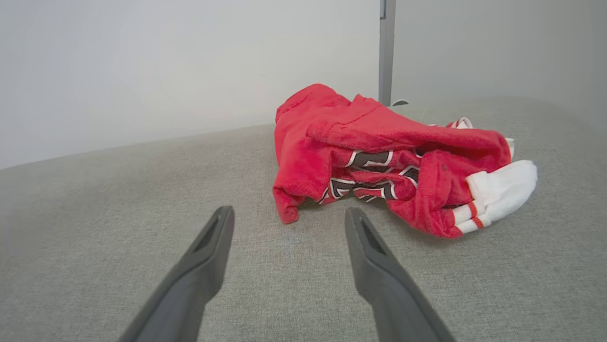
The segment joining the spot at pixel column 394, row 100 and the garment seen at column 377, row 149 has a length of 0.483 m.
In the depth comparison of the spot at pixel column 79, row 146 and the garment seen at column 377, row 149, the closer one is the garment seen at column 377, row 149.
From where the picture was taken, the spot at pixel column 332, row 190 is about 0.258 m away.
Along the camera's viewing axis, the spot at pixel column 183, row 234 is 0.261 m out.
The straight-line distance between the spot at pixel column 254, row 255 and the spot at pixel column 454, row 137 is 0.184 m.
